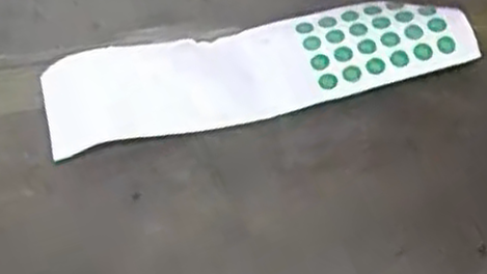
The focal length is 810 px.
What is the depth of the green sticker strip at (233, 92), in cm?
42.1
